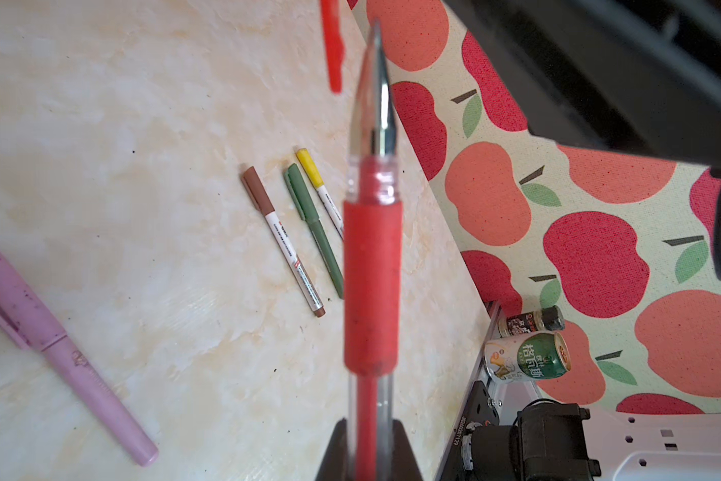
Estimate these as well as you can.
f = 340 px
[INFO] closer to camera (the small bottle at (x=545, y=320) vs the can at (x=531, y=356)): can
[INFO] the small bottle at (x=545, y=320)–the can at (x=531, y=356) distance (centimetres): 12.5
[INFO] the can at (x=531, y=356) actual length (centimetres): 11.7
